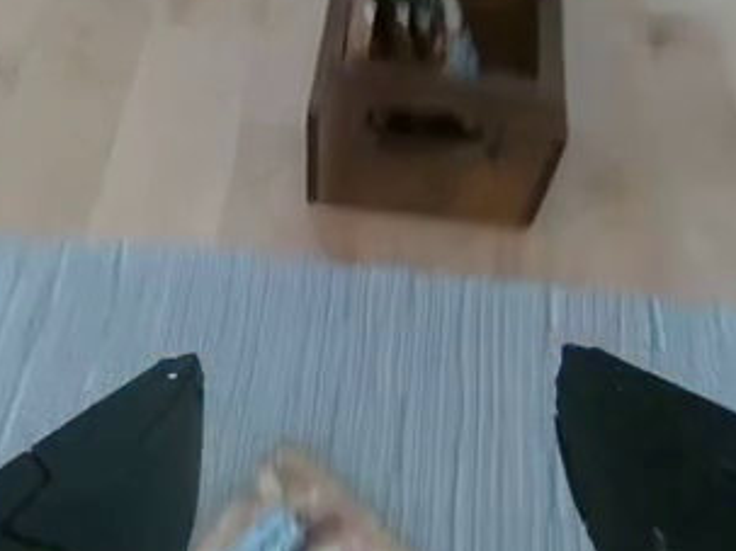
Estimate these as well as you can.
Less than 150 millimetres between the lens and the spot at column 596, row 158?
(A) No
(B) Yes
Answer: A
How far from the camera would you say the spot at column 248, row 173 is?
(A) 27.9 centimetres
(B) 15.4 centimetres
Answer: A
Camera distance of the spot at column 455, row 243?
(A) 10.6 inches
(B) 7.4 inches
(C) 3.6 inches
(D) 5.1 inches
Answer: A
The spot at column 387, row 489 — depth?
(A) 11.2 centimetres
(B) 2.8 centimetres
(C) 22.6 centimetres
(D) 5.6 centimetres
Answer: C
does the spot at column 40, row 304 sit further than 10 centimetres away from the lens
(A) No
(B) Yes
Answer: B
